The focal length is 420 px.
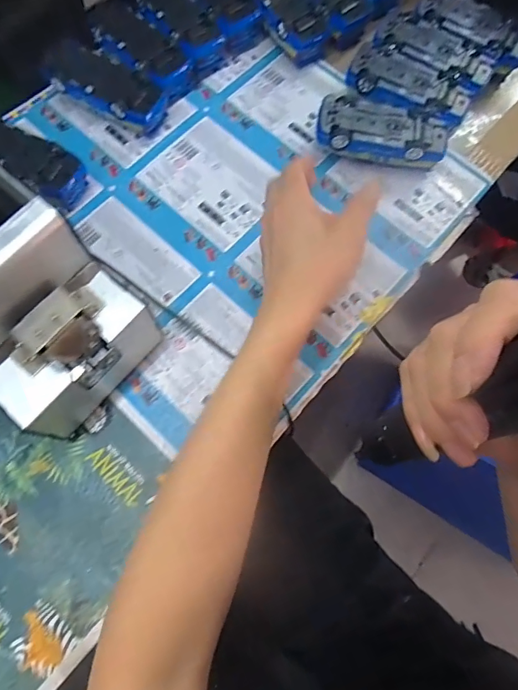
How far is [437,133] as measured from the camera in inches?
16.92

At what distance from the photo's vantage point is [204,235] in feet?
1.402

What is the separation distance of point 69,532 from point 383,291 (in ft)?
1.162

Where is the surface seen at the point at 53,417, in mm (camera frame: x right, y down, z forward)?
(-177, 63, 359)

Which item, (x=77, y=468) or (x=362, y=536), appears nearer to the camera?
(x=77, y=468)

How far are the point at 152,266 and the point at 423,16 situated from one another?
0.410 m

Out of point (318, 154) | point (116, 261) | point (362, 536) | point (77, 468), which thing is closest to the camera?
point (77, 468)

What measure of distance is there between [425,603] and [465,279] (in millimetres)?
904

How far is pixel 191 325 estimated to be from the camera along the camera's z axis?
0.400 metres

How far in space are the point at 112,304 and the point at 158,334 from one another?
0.243 ft

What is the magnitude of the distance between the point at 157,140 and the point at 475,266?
950mm

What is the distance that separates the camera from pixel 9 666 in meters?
0.318

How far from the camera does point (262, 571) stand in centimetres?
46.2

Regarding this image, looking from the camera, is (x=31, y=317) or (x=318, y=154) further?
(x=318, y=154)

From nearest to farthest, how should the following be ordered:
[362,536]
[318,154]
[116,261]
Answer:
[116,261], [318,154], [362,536]

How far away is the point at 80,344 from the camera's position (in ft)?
0.985

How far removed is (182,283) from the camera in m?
0.410

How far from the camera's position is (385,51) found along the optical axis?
451mm

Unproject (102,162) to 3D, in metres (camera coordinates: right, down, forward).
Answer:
(-0.168, -0.196, 0.447)

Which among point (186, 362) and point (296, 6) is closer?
point (186, 362)

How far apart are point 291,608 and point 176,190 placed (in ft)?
1.485

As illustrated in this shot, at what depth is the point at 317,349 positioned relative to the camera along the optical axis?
1.312ft

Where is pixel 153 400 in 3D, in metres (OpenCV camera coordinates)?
(-0.095, 0.050, 0.377)
